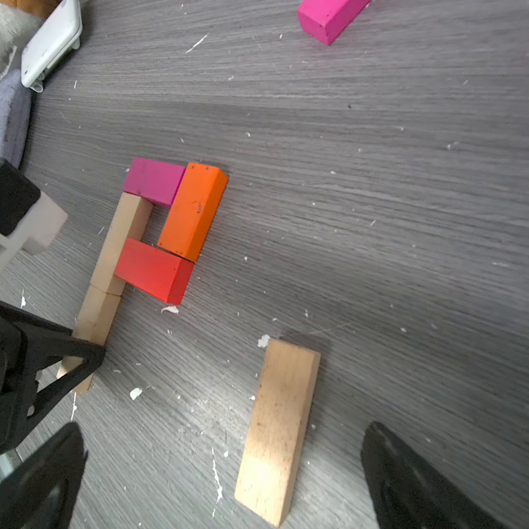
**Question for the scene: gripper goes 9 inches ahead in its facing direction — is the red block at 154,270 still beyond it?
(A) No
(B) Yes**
A

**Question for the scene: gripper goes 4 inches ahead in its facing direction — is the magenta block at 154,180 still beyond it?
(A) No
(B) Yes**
B

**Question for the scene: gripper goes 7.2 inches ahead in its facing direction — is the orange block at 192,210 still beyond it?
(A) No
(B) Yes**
A

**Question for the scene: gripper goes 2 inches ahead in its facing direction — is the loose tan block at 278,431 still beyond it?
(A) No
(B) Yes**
A

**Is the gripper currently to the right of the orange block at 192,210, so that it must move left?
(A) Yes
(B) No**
A

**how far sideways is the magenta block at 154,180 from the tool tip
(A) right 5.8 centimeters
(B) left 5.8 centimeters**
B

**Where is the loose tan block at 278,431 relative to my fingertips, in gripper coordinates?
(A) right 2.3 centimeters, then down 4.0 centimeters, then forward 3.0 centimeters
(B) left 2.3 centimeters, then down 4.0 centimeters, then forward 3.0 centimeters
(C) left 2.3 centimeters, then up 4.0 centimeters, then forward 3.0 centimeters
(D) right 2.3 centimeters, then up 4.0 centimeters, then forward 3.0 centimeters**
A

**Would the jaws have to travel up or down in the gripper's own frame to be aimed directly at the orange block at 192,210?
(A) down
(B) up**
B

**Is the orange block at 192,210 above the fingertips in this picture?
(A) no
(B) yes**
B

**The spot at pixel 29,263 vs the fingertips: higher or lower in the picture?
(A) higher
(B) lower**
A

